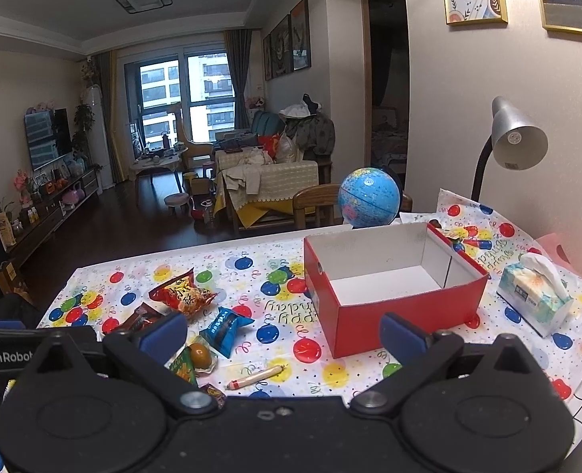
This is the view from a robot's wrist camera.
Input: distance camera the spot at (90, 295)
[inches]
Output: 22.4
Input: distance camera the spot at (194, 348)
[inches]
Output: 16.3
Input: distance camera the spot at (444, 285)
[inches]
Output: 21.7
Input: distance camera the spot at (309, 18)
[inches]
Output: 82.4
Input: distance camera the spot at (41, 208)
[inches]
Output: 91.0
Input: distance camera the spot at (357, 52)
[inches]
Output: 77.1
